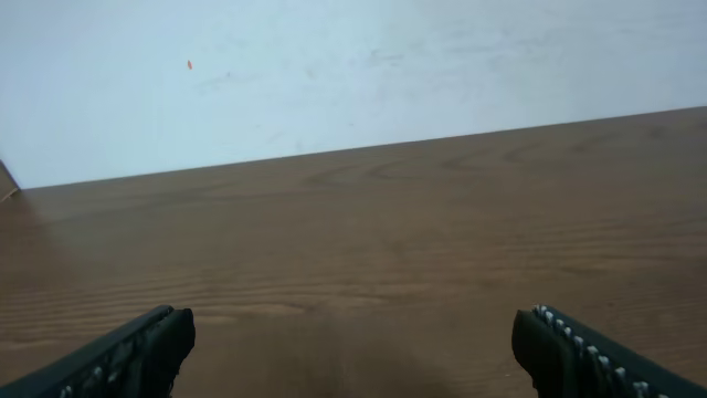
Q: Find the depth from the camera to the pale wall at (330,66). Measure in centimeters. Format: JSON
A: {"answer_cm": 54.9}
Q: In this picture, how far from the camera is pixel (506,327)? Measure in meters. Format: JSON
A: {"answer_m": 0.284}
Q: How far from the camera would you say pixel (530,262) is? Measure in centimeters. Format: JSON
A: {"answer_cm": 34.3}
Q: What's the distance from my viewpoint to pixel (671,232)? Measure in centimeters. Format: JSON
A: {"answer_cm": 35.8}
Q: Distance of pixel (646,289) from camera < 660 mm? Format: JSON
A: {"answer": true}
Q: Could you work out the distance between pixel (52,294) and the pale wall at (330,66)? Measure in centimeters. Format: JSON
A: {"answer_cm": 44.8}
